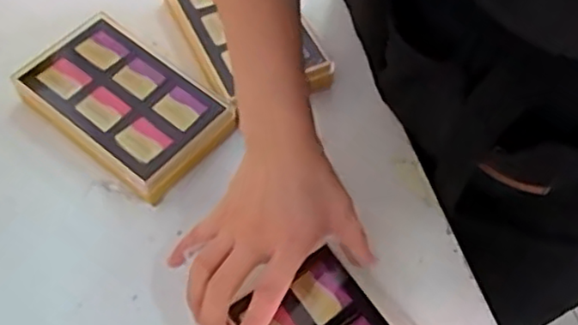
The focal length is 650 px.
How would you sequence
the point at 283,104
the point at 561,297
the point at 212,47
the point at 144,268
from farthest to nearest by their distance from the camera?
1. the point at 561,297
2. the point at 212,47
3. the point at 144,268
4. the point at 283,104

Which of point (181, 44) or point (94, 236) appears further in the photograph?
point (181, 44)

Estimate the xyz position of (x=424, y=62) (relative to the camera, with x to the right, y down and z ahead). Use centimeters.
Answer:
(9.4, -6.9, 44.7)

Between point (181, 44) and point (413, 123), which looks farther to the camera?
point (181, 44)

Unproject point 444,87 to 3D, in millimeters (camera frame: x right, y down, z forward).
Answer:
(108, -51, 445)

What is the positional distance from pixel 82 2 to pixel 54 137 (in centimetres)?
16.2

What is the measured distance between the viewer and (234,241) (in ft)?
1.450

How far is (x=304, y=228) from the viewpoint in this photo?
440mm

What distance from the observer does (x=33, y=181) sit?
22.49 inches

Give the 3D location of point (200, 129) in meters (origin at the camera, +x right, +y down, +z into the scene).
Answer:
(-0.074, -0.028, 0.553)

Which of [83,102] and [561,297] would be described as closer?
[83,102]

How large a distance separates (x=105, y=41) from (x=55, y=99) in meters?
0.069

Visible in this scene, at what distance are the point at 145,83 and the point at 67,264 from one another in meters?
0.169

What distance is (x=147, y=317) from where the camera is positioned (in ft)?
1.656

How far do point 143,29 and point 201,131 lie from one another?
0.160 m

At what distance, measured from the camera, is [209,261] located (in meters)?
0.441

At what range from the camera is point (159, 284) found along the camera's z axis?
0.513 m

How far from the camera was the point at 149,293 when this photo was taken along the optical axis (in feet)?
1.679

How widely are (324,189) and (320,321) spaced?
97 millimetres

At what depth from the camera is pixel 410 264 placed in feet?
1.728

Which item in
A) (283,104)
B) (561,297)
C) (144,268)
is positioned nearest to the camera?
(283,104)

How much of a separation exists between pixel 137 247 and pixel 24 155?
0.454 feet

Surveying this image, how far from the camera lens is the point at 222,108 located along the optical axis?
563mm
